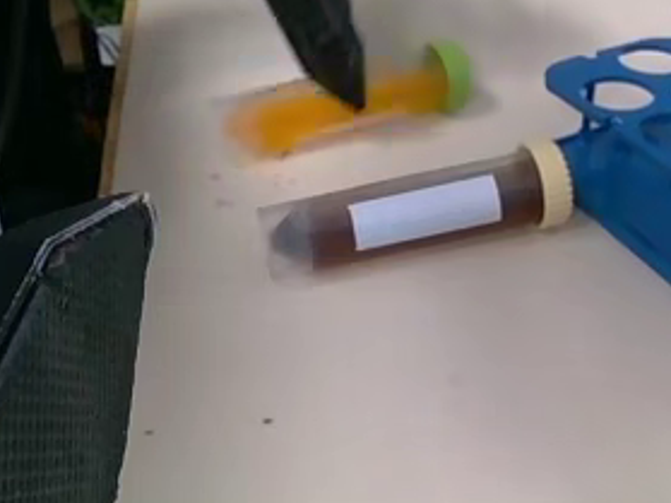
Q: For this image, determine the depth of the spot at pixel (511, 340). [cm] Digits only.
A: 31.9
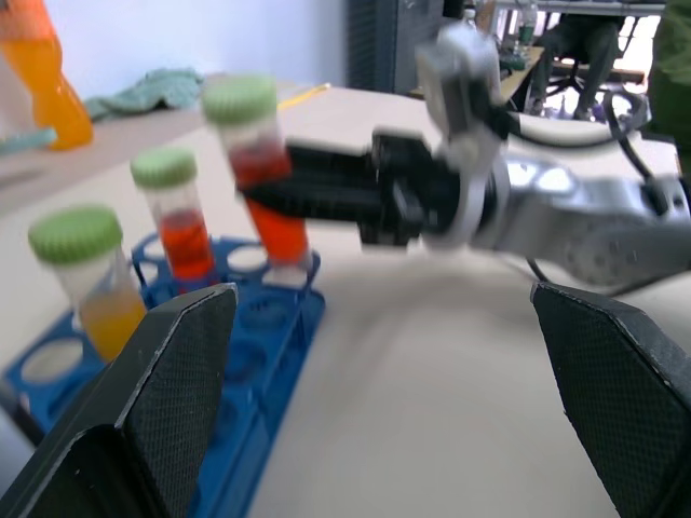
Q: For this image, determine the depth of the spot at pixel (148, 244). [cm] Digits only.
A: 29.6
